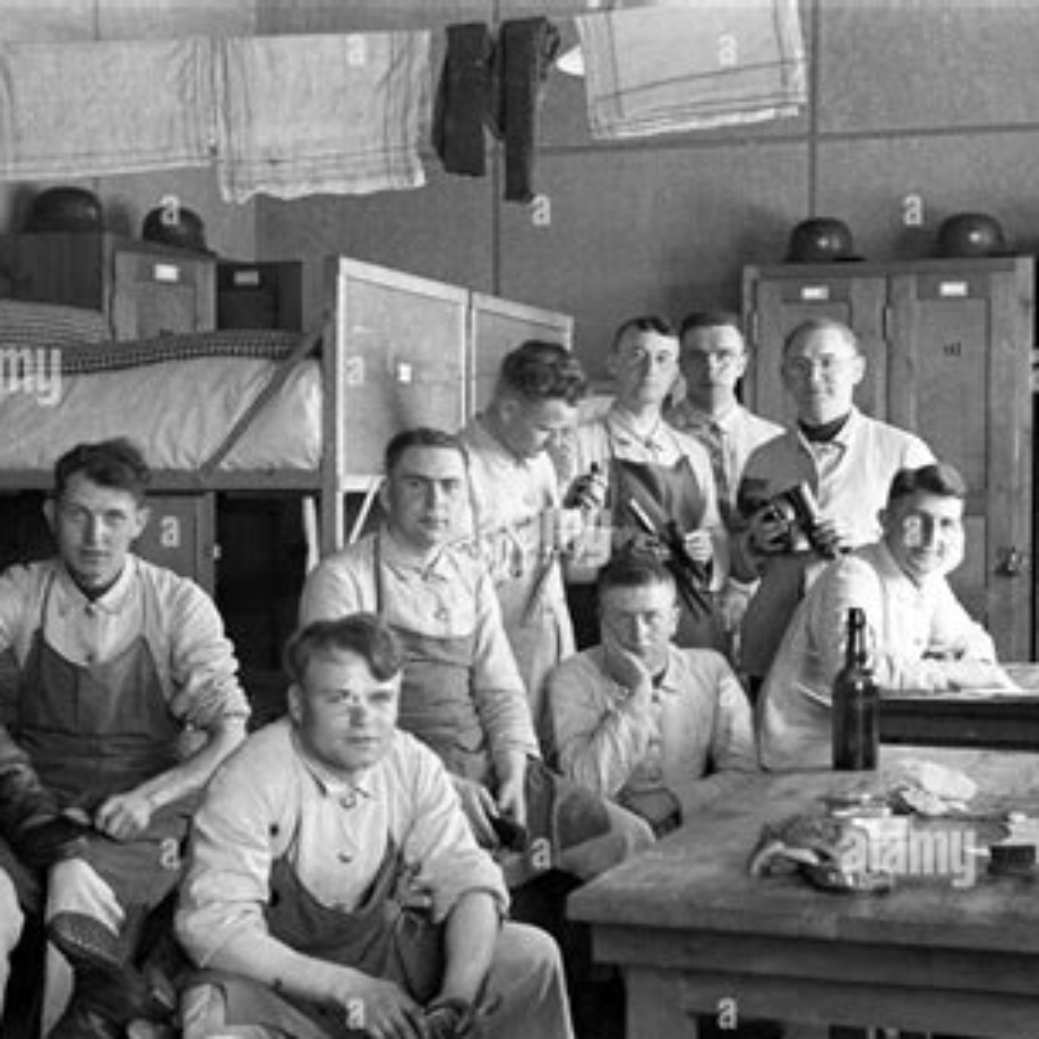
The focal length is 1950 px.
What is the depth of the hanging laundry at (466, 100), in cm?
329.7
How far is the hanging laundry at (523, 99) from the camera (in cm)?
331.2
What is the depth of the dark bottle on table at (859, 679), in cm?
242.7
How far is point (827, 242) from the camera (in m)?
5.730
